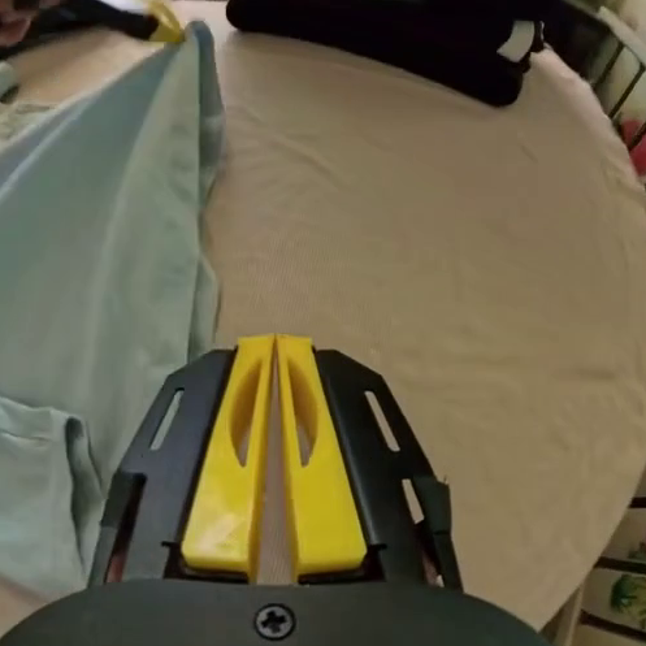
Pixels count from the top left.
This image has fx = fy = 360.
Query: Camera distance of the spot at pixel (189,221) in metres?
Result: 0.23 metres.
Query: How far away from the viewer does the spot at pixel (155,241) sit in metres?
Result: 0.22 metres.
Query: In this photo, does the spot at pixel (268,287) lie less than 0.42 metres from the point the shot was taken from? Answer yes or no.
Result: Yes.
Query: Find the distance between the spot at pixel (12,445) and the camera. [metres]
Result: 0.17 metres.
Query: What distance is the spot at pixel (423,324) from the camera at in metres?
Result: 0.24 metres.
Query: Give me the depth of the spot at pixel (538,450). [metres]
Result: 0.22 metres.
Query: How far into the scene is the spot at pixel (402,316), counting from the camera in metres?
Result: 0.24 metres.
